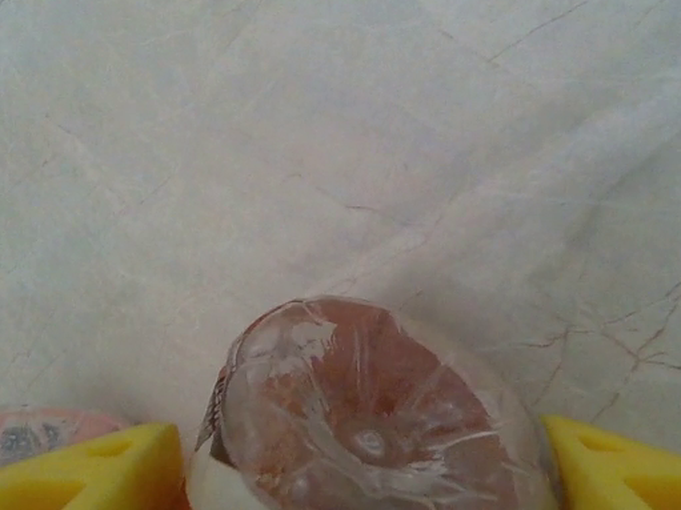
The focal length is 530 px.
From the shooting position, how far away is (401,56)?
11.4 centimetres

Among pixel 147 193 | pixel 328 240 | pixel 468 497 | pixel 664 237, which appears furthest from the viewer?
pixel 147 193

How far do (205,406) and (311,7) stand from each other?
10.8 cm

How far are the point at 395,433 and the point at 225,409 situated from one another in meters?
0.02

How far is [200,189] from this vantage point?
14.2cm

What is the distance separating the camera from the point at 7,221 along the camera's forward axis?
0.595 ft

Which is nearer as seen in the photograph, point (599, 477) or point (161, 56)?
point (599, 477)

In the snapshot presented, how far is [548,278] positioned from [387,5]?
68 mm

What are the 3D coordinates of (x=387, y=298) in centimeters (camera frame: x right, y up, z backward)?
(1.1, -1.0, -12.0)

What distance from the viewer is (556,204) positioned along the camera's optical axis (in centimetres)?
10.2

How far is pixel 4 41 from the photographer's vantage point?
0.17 metres

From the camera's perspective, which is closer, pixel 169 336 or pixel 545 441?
pixel 545 441

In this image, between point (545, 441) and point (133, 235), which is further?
point (133, 235)

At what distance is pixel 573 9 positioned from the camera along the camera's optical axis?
98 millimetres

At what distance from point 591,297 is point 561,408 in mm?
23

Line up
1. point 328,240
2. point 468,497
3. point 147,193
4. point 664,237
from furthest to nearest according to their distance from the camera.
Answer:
point 147,193 > point 328,240 > point 664,237 > point 468,497

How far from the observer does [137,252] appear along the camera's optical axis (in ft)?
0.51

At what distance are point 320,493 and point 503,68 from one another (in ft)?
0.28

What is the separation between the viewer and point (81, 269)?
0.17 metres

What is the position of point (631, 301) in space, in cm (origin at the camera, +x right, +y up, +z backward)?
(5.5, -0.9, -9.8)

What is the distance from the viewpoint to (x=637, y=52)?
94 mm

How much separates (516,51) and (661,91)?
27 mm

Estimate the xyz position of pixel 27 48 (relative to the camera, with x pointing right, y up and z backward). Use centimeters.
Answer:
(-10.3, 6.8, -17.0)
